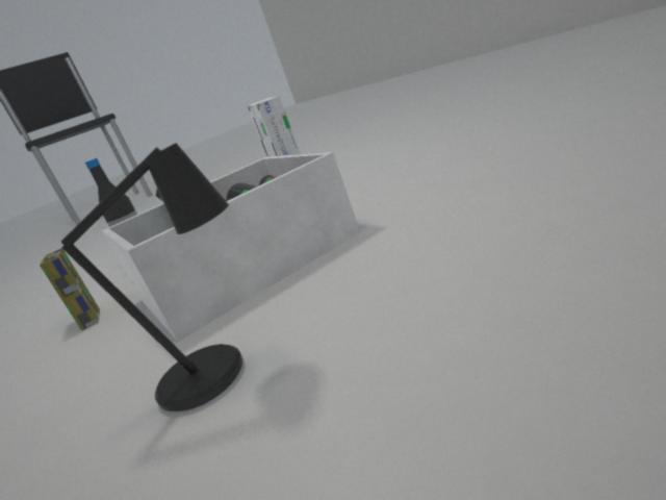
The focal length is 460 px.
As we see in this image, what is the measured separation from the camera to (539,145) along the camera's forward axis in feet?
3.409

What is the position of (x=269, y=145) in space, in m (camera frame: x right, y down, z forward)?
(-0.171, -0.279, 1.216)

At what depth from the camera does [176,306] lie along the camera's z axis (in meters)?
0.737

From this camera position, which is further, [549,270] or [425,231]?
[425,231]

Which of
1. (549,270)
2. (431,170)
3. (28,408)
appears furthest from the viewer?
(431,170)

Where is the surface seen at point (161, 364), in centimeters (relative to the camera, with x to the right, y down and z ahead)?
(-26.1, 17.4, 69.6)

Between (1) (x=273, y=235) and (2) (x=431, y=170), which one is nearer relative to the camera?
(1) (x=273, y=235)

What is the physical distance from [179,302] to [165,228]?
305 millimetres

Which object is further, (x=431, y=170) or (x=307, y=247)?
(x=431, y=170)

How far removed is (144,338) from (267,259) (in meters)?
0.258

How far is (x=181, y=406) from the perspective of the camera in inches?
21.86

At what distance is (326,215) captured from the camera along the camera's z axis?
0.869 m

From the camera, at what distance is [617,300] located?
0.482m

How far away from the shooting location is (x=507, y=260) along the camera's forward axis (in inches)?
24.78

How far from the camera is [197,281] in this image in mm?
750

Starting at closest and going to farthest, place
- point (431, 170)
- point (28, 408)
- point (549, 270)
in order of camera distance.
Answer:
1. point (549, 270)
2. point (28, 408)
3. point (431, 170)

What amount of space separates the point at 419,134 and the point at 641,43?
0.971 metres

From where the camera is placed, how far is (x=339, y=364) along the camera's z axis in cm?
54.5

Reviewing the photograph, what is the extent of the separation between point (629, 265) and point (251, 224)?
0.553 meters

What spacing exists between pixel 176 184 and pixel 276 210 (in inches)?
12.33

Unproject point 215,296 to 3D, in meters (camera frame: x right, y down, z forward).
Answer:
(-0.198, 0.078, 0.771)

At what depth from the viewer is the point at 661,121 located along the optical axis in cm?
91.7

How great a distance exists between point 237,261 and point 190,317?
11.9 centimetres
